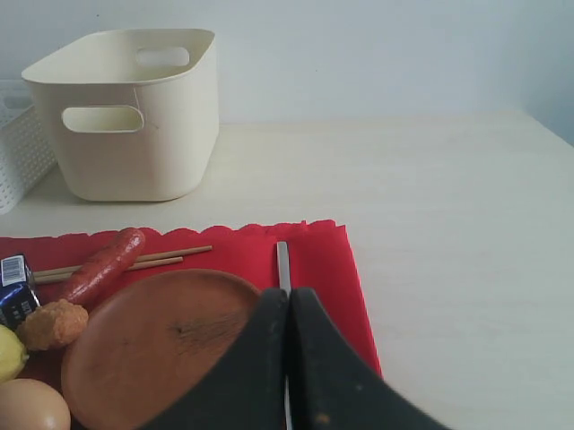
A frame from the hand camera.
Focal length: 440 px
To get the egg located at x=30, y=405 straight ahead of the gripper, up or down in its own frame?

down

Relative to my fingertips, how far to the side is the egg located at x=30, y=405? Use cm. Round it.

left: 14 cm

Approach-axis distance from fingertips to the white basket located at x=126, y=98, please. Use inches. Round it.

roughly 13 in

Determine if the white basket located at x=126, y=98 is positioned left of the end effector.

yes

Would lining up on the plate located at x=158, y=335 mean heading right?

no

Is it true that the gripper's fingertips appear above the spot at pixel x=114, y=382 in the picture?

yes

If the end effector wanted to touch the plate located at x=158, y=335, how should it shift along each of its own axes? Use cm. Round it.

left: 9 cm, down: 14 cm, forward: 18 cm

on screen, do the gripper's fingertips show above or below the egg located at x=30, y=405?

above

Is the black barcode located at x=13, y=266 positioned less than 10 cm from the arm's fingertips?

no

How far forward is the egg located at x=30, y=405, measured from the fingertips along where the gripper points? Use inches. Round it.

roughly 3 in

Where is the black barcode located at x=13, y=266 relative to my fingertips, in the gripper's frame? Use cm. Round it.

left: 21 cm, down: 9 cm, forward: 20 cm

